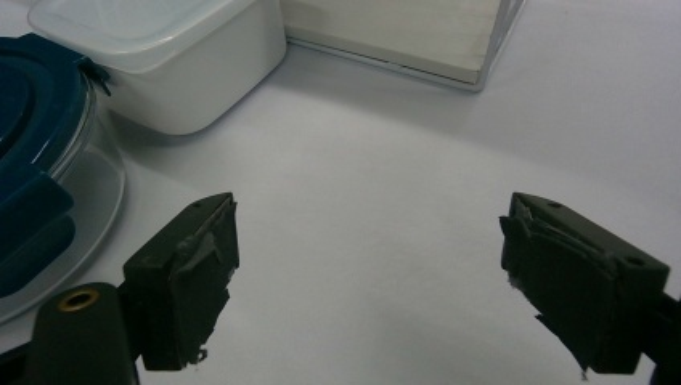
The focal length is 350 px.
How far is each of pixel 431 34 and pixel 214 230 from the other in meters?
0.216

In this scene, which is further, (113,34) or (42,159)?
(113,34)

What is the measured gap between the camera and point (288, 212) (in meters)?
0.183

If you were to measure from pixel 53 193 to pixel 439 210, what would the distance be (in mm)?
166

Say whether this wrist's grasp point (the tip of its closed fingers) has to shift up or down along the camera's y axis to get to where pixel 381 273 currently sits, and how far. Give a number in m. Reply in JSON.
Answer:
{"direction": "down", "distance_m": 0.031}

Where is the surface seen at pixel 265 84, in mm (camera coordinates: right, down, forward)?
(-52, -76, 244)

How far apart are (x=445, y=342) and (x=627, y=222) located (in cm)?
10.7

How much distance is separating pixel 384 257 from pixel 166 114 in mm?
145

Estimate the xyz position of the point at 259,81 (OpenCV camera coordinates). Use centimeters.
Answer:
(-5.5, -7.6, 23.9)

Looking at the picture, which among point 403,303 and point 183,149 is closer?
point 403,303

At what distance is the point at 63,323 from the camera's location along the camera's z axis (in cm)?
5.6

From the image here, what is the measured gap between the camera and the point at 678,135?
190mm

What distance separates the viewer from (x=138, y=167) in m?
0.209

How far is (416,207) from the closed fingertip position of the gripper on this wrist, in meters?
0.073

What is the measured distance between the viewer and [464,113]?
21.3 centimetres

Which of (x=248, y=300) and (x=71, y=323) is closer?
(x=71, y=323)

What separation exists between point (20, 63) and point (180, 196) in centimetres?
9.6

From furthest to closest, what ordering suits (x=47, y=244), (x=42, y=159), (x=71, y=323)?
(x=47, y=244)
(x=42, y=159)
(x=71, y=323)

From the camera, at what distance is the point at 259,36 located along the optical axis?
218mm

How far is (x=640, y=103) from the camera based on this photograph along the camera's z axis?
205 mm

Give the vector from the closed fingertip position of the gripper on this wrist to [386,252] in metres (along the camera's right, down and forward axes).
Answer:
(0.013, 0.022, 0.054)

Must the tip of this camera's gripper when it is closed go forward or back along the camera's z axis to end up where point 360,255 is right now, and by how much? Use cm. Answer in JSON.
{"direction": "forward", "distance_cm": 5.4}

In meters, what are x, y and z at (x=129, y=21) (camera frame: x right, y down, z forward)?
(-0.110, -0.089, 0.181)

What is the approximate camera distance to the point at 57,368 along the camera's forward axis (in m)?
0.048

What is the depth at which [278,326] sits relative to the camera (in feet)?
0.494

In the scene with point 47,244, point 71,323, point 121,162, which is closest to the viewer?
point 71,323

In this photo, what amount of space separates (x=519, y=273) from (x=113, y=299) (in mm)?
90
